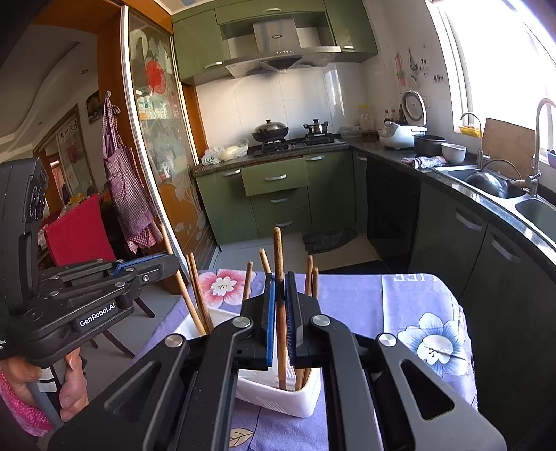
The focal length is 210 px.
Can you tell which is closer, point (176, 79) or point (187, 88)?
point (176, 79)

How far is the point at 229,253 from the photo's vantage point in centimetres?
194.1

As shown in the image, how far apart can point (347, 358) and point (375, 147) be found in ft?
4.92

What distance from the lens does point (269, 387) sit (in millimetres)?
127

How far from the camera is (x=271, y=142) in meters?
1.77

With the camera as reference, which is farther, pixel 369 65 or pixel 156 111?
pixel 369 65

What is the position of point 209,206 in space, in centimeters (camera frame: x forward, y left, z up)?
(174.8, 56.2, 19.0)

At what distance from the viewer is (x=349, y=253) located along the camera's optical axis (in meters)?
1.63

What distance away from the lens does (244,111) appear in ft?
6.12

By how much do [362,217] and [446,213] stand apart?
103.1cm

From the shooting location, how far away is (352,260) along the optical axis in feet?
5.07

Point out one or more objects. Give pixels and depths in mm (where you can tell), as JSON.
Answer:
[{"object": "red chair", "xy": [76, 236]}, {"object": "holder", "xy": [278, 399], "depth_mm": 139}, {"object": "darker brown chopstick", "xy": [278, 257], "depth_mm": 138}]

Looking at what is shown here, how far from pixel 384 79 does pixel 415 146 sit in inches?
39.61

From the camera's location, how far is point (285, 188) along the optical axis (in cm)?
156.0

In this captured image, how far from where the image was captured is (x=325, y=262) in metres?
1.61

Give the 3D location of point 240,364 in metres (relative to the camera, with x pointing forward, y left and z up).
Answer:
(0.065, 0.013, -0.049)

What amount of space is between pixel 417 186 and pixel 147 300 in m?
2.01
